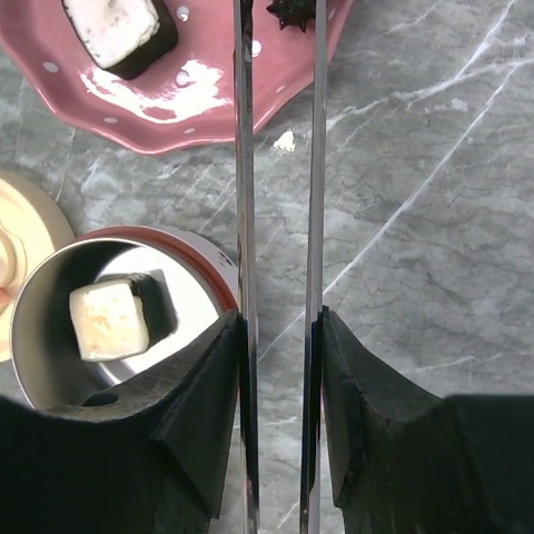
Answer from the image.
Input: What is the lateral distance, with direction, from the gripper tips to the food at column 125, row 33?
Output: Left 7.6 cm.
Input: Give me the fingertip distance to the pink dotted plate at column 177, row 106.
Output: 14.3 cm.
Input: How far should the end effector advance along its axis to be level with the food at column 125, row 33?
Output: 13.2 cm.
